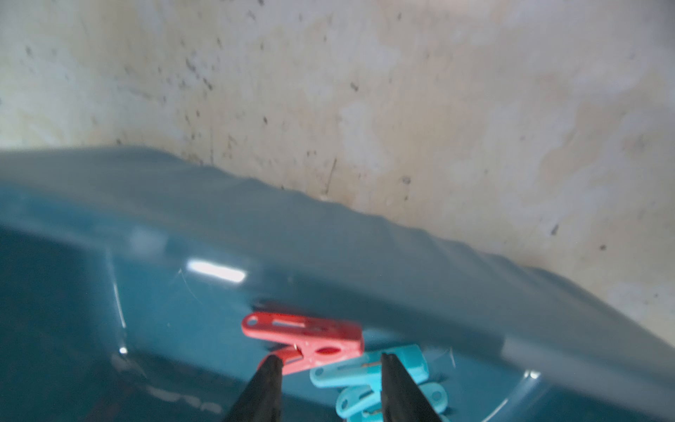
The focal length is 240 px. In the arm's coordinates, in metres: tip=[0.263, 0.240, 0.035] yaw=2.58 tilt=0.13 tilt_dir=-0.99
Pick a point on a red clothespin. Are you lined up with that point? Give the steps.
Red clothespin: at (324, 341)
Going straight down, the gripper lands at: (336, 337)
Gap right in the picture ≈ -0.006 m
Gap up in the picture ≈ -0.002 m
Picture right, in the arm's axes = (cos(yaw), sin(yaw)) = (cos(2.58), sin(2.58)) = (-0.846, 0.533)
Picture up, in the arm's axes = (-sin(yaw), cos(yaw)) = (-0.533, -0.846)
Move = gap right * picture right + gap up * picture up = -0.006 * (-0.846, 0.533) + (-0.002) * (-0.533, -0.846) = (0.006, -0.002) m
Goal = tip + move = (0.263, 0.240) + (0.006, -0.002) = (0.269, 0.238) m
Distance to move = sqrt(0.006^2 + (-0.002)^2) = 0.006 m
Lined up (within 0.02 m)? 0.006 < 0.02, so yes
